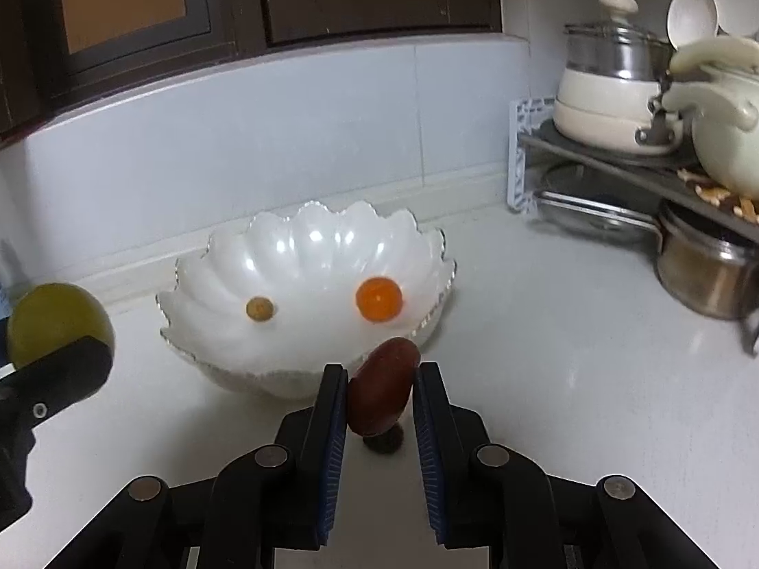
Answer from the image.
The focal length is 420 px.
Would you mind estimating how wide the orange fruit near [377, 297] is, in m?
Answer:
Around 0.046 meters, I'd say.
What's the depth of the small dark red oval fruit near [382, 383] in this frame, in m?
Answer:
I'd estimate 0.113 meters.
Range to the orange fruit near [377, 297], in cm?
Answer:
Looks like 39.3 centimeters.
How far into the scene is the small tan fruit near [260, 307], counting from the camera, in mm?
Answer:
Looks like 412 millimeters.
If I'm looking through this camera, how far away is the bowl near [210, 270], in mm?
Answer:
About 441 millimeters from the camera.
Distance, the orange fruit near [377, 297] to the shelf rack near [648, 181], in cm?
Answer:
Looks like 30.1 centimeters.
